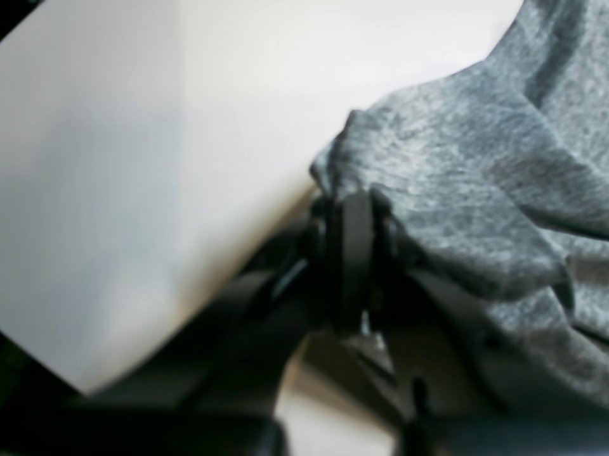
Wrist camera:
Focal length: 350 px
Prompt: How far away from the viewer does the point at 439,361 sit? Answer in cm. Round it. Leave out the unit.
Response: 7

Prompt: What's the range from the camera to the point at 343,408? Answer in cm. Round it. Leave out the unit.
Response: 15

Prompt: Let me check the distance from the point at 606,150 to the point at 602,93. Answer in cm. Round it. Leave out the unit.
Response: 3

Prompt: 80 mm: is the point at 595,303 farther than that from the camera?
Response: yes

